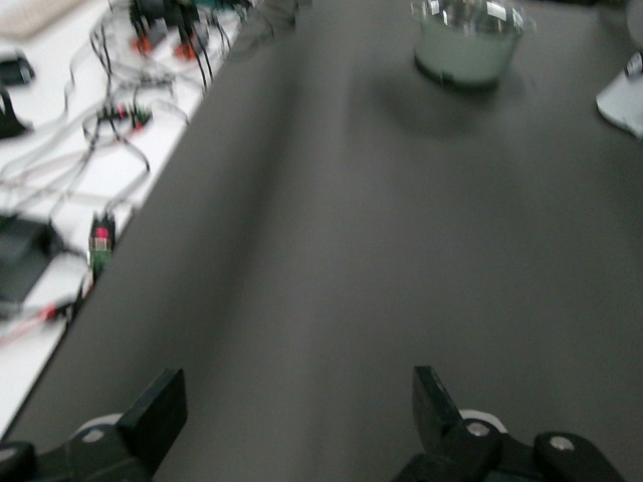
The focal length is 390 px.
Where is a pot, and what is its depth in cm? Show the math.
Position in the image: (465, 47)
Opposite edges: (417, 43), (515, 43)
Size in pixels = 515 - 417 = 98 px
True size ≈ 22.7 cm
Distance from the camera = focal length × true size / size in pixels = 390 × 22.7 / 98 = 90.3 cm
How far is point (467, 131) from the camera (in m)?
0.85
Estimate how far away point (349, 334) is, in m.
0.54
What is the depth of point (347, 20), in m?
1.14
